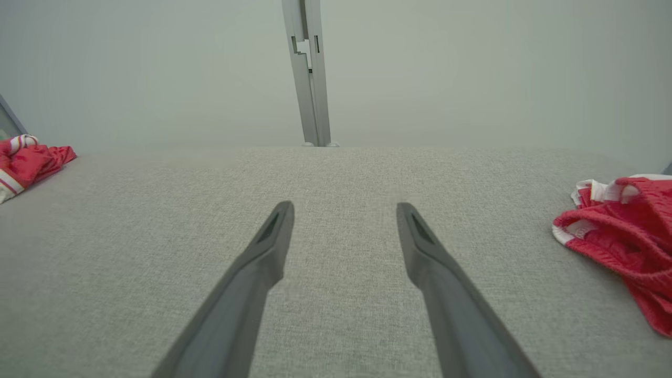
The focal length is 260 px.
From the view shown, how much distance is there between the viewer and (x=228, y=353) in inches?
2.22

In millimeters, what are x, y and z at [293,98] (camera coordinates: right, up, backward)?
(-109, 228, -669)

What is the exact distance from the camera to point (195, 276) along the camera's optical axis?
214 millimetres

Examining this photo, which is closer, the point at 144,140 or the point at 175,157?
the point at 175,157

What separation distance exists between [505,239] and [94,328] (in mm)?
338

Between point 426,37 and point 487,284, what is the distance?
0.545m

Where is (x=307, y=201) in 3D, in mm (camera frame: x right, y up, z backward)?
(-30, -15, -285)

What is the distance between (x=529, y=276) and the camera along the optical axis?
19.5 cm

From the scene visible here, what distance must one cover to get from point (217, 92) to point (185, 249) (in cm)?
56.5

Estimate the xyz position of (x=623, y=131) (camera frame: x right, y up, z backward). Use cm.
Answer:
(70.4, 13.7, -60.3)

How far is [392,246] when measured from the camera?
8.88 inches

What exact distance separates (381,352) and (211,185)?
0.270 m

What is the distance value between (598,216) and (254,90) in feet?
2.238

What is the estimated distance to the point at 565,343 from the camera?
156mm

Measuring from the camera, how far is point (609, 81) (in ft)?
1.806

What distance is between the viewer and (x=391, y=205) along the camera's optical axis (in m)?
0.270

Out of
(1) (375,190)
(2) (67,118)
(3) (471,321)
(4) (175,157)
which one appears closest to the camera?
(3) (471,321)

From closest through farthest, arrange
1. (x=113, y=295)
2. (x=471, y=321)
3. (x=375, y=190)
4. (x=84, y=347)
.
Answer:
(x=471, y=321) < (x=84, y=347) < (x=113, y=295) < (x=375, y=190)

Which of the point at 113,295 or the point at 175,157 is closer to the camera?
the point at 113,295

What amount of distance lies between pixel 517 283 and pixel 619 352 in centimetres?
6.6

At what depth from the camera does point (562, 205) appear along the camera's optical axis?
260 mm

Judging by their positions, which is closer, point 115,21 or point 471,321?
point 471,321

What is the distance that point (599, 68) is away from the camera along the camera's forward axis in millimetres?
540
